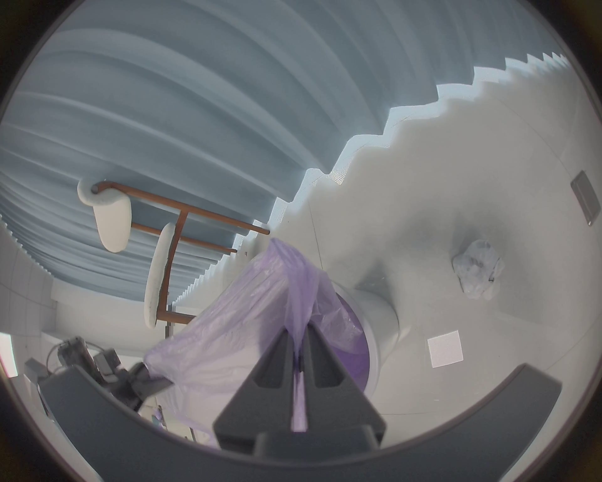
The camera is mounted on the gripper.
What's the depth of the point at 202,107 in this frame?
Measured from the camera, the point at 202,107 is 335 mm away.

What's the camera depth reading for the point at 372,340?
The picture puts the point at 372,340 at a depth of 155 mm.

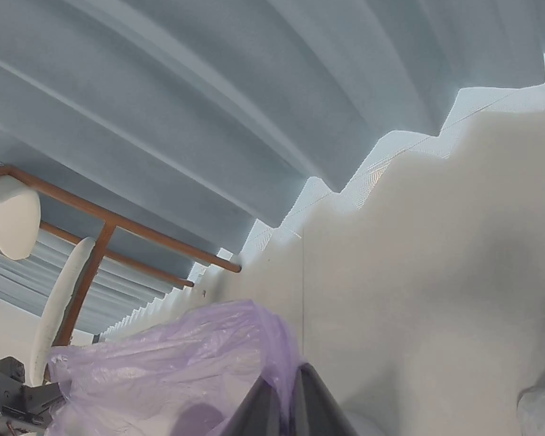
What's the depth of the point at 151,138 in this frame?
Measured from the camera, the point at 151,138 is 451 mm away.

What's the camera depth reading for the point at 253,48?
The picture puts the point at 253,48 at a depth of 339 mm.

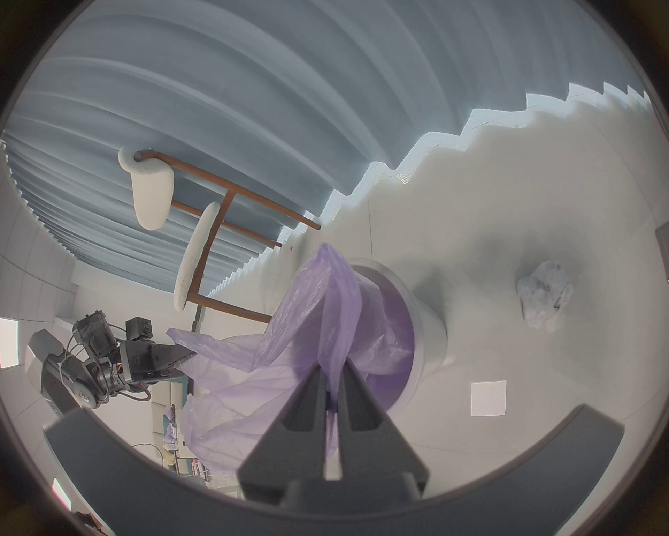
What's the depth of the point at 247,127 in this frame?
Measured from the camera, the point at 247,127 is 428 mm away.

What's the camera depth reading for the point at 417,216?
The picture puts the point at 417,216 at a depth of 442 mm.

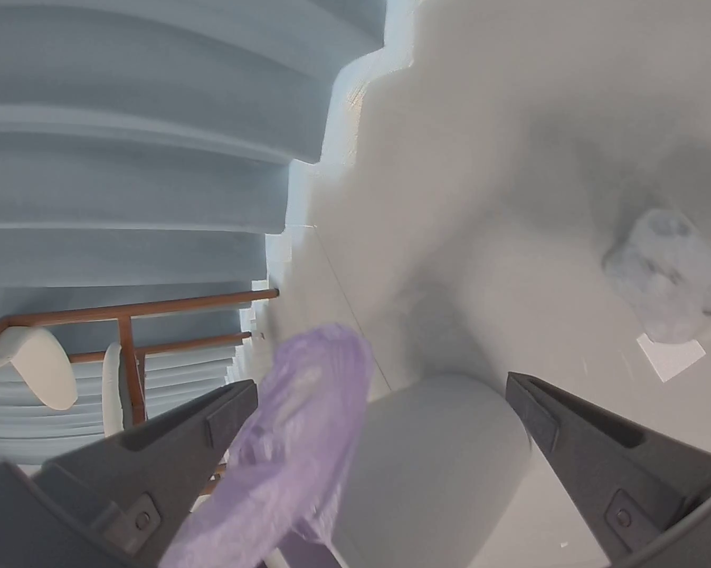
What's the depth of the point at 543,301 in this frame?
Measured from the camera, the point at 543,301 is 231 mm away.

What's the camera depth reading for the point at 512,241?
The picture puts the point at 512,241 at a depth of 250 mm.

